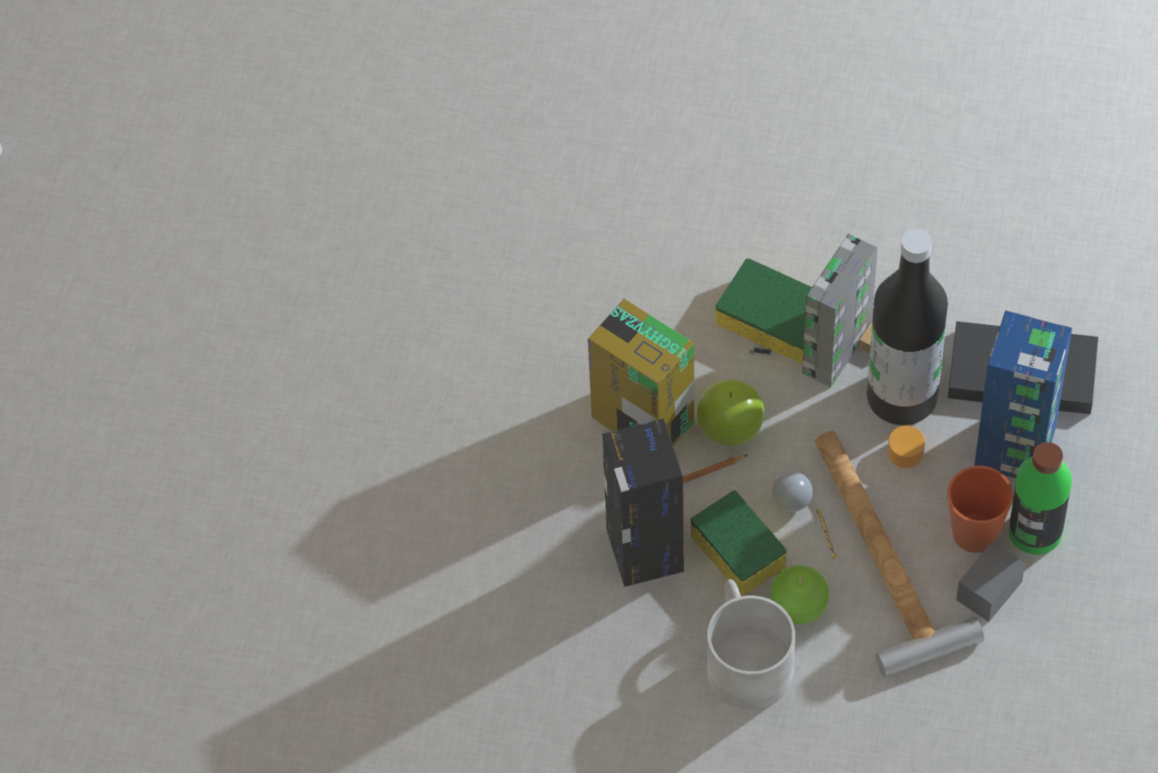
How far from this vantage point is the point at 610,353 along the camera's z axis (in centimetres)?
374.5

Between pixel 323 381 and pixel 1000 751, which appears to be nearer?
pixel 1000 751

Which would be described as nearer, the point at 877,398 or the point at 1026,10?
the point at 877,398

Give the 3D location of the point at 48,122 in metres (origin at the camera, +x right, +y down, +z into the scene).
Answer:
(-0.599, -0.298, 4.111)

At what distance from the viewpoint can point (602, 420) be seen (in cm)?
388.0

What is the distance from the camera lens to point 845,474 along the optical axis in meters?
3.820

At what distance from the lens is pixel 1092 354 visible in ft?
12.763

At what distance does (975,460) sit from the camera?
3.835 metres

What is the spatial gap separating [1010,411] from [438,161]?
29.25 inches

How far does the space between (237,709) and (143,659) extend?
116 millimetres

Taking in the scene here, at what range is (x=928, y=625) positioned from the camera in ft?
12.233

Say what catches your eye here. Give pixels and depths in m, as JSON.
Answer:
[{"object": "sponge", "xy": [738, 542], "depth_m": 3.766}, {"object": "bottle", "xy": [1040, 501], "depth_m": 3.697}]

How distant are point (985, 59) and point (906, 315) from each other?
0.526 m

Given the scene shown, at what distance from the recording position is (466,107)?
4.106 m

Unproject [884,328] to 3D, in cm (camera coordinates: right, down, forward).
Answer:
(31.3, -6.0, 373.2)

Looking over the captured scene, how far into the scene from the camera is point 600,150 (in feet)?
13.354

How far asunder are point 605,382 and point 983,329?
424mm
